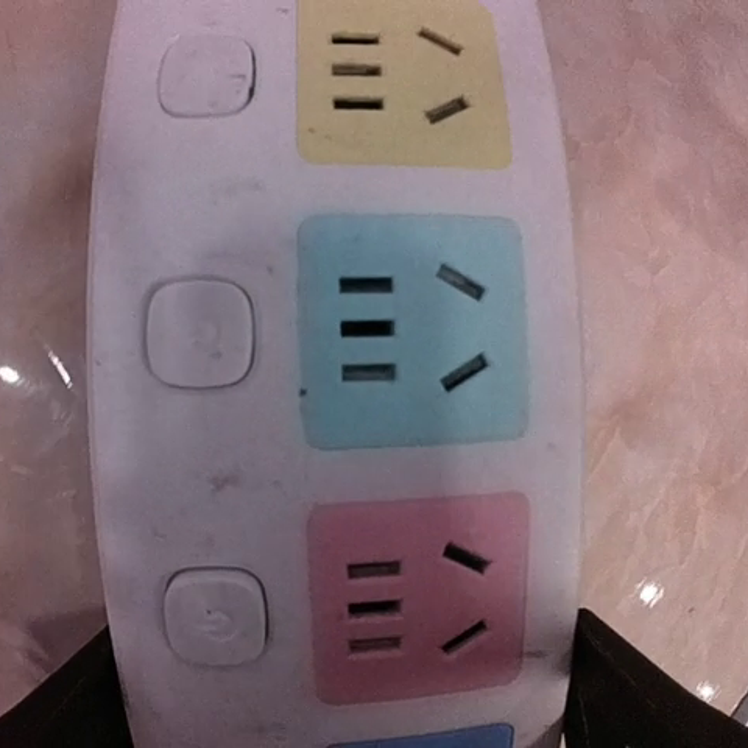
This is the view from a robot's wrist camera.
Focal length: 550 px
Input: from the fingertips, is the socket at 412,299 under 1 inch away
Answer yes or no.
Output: No
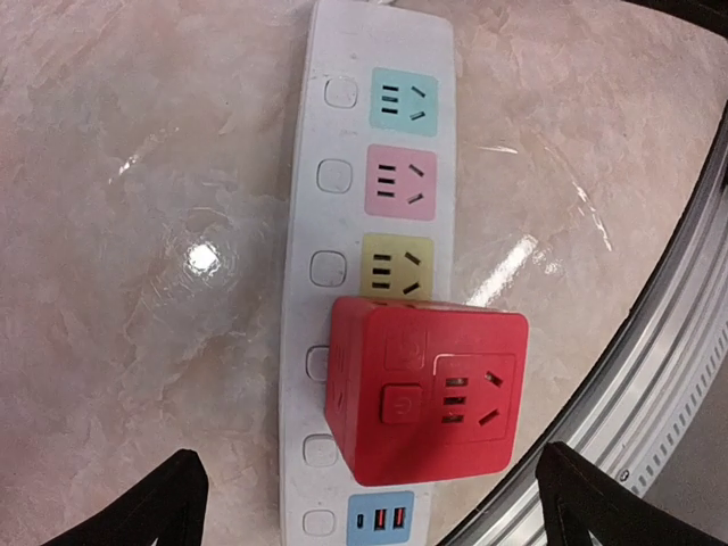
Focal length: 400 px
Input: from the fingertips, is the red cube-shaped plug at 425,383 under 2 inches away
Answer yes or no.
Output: Yes
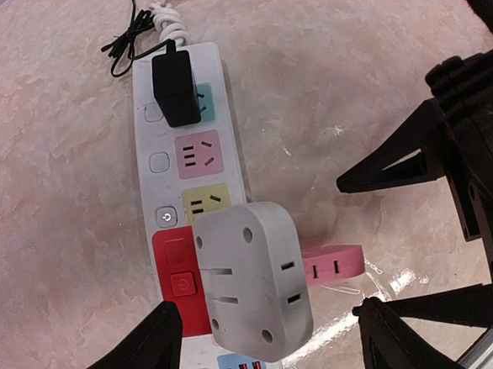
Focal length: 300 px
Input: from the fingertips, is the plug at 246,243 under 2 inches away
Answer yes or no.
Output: Yes
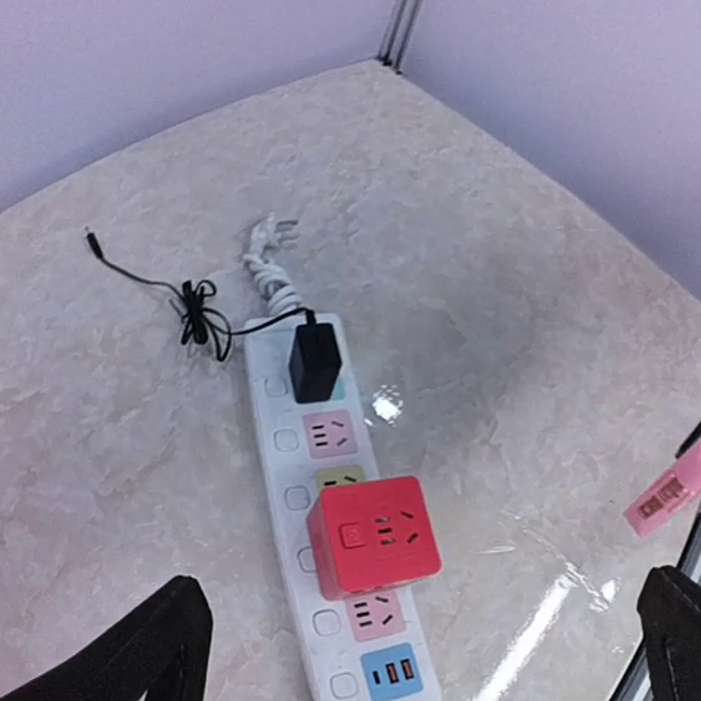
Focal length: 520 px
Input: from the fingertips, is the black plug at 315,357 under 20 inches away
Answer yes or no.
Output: Yes
